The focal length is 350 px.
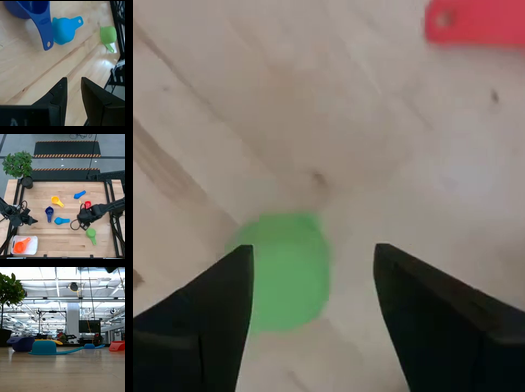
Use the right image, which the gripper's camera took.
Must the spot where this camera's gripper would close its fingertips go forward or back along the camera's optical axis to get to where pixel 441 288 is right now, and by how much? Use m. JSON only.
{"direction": "back", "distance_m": 0.031}

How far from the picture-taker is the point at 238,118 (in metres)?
0.241

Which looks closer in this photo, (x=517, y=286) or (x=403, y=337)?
(x=403, y=337)

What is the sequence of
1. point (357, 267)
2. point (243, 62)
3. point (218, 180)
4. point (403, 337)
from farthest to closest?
1. point (357, 267)
2. point (218, 180)
3. point (243, 62)
4. point (403, 337)

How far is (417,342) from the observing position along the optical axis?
8.2 centimetres

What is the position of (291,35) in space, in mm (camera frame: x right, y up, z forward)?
(-25, 105, 229)

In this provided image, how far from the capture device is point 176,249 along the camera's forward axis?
0.266 metres

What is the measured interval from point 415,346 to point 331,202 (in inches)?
7.40

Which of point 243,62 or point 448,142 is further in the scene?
point 448,142

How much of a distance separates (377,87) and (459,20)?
5.9 cm

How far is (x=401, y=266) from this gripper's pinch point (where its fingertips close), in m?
0.030

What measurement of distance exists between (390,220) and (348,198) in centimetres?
3.7

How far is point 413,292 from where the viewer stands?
0.083m

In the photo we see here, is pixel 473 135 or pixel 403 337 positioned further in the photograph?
pixel 473 135

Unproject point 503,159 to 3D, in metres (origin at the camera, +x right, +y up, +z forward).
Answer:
(0.123, 0.026, 0.272)

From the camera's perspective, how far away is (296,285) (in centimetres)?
23.8

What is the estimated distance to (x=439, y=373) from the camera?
7.4cm

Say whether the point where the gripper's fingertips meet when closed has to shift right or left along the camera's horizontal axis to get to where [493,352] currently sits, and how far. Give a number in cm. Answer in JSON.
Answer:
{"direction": "right", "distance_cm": 3.1}

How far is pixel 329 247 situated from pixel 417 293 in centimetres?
20.1

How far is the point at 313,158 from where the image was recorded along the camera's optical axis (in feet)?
0.840

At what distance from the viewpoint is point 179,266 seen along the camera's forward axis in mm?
270

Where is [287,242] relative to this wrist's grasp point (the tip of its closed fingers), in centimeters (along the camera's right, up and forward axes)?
(-2.4, -1.3, 13.4)

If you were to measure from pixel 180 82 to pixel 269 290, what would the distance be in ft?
0.504

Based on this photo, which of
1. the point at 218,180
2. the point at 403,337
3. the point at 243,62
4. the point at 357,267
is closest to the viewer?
the point at 403,337

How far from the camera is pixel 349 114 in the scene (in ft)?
0.818

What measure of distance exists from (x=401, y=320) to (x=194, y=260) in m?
0.221

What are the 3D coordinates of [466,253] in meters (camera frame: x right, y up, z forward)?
(0.106, -0.045, 0.294)
